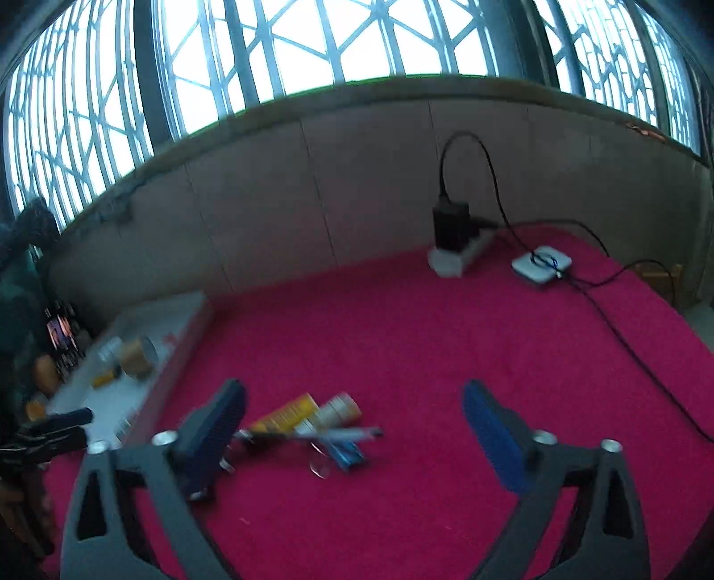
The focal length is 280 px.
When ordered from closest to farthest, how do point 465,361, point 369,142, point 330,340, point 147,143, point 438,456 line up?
1. point 438,456
2. point 465,361
3. point 330,340
4. point 369,142
5. point 147,143

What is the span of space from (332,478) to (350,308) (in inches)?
8.64

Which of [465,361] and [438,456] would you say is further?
[465,361]

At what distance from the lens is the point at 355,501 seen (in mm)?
163

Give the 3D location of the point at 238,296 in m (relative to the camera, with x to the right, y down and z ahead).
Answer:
(-0.203, -0.007, 0.450)

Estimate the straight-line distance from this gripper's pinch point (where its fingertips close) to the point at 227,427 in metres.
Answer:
0.07

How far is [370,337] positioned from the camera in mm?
306

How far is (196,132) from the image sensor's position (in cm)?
33.8

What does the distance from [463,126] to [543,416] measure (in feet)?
1.34

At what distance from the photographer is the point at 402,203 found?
1.346 ft

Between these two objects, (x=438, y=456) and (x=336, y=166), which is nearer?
(x=438, y=456)

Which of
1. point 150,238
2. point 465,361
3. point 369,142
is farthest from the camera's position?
point 150,238

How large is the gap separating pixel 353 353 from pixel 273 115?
1.235 ft

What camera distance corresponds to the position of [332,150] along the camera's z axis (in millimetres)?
358

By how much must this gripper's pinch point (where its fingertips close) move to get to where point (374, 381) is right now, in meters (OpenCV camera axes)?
(0.018, 0.041, 0.127)

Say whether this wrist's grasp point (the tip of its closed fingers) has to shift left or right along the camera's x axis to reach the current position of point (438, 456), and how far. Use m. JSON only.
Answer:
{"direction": "right", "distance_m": 0.063}

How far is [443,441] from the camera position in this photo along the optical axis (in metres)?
0.19

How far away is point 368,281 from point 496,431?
0.34 meters

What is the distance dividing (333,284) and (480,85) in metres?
0.45

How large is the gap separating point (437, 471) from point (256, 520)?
14.8 cm

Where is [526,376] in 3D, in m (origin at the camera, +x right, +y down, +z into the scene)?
(0.159, 0.071, 0.212)

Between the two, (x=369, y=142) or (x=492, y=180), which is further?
(x=492, y=180)

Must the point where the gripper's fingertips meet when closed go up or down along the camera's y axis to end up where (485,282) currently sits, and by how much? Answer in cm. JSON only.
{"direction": "up", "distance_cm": 6.0}

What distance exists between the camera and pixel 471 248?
0.36 metres

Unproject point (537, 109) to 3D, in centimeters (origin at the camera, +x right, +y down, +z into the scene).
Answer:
(32.8, -34.3, 31.9)

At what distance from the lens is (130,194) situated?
0.34 m

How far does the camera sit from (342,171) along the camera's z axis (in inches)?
14.85
